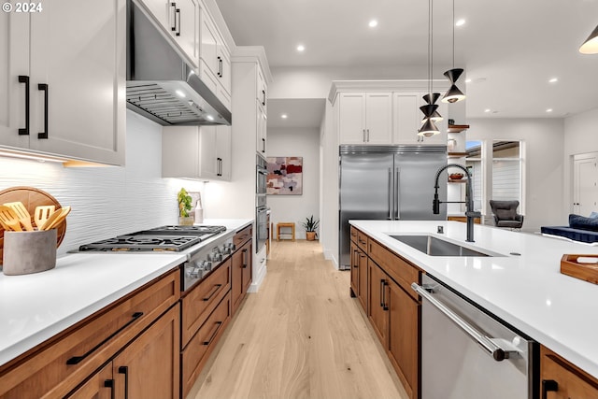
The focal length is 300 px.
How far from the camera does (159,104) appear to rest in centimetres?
200

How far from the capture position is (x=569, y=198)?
849cm

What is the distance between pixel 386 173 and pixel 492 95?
428 cm

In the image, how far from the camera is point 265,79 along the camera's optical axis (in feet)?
13.9

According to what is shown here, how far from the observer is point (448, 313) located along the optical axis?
1.02 m

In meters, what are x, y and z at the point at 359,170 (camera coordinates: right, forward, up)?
(0.93, 4.54, 0.45)

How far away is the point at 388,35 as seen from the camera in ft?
14.3

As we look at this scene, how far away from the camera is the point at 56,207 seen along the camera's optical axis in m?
1.33

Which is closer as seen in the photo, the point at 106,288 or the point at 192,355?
the point at 106,288

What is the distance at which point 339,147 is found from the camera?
457 centimetres

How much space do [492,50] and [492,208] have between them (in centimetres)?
448

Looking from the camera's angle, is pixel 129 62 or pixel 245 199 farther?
pixel 245 199

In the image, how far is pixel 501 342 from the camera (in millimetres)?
780

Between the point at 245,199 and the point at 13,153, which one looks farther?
the point at 245,199

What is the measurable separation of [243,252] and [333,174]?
8.48 feet

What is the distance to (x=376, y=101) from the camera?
456 centimetres

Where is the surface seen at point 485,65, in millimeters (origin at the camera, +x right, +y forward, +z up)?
(3343, 5297, 2397)

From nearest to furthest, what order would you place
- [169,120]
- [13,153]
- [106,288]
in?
1. [106,288]
2. [13,153]
3. [169,120]

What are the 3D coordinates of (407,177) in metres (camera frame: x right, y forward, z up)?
(1.67, 4.53, 0.34)

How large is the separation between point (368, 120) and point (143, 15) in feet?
11.7

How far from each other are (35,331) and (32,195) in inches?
36.0

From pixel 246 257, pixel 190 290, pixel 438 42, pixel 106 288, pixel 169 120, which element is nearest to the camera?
pixel 106 288

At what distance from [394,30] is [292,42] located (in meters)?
1.49
